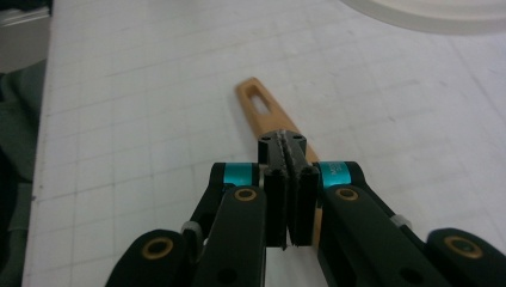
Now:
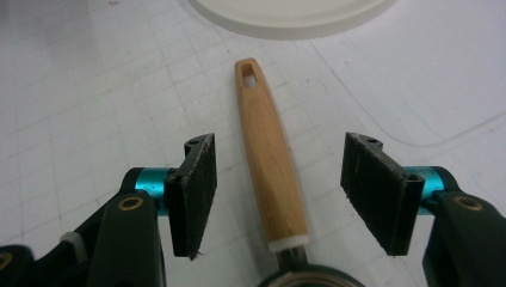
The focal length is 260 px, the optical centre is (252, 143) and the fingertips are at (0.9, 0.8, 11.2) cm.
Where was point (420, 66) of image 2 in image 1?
out of view
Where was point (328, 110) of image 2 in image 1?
[466, 123]
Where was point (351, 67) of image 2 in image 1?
[498, 78]
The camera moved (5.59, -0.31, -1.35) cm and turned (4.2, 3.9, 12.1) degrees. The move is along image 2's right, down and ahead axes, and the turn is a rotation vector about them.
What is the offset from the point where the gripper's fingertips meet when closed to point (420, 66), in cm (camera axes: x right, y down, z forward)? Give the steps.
In image 1: out of view, so can't triangulate
Estimated depth ≈ 16.9 cm
Right of the camera ≈ 11.1 cm
Down from the camera ≈ -5.1 cm
Offset = (right, down, depth) − fingertips = (11.1, -5.1, 16.9) − (0.9, 0.8, 11.2) = (10.2, -5.9, 5.7) cm
Between the fingers? no
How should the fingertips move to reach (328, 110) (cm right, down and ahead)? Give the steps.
In image 1: (466, 123)
Lens distortion: small
Corrected for the turn = (466, 123) rotated by (-4.2, -3.9, -12.1) degrees = (430, 102)
Disparity in x = 430 − 328 = 102 px
Pixels from centre = 430 − 252 = 178 px
Depth = (focal length × move right − pixels from centre × move ahead) ÷ disparity = (260 × 5.59 − 178 × (-1.35)) ÷ 102 = (1453.4 − (-240.3)) ÷ 102 = 1693.7 ÷ 102 = 16.6 cm
Right of the camera = (x − centre x) × depth ÷ focal length = (328 − 252) × 16.6 ÷ 260 = 4.9 cm
Down from the camera = (y − centre y) × depth ÷ focal length = (110 − 143) × 16.6 ÷ 260 = -2.1 cm
Offset = (right, down, depth) − fingertips = (4.9, -2.1, 16.6) − (0.9, 0.8, 11.2) = (4.0, -2.9, 5.4) cm
Between the fingers? no
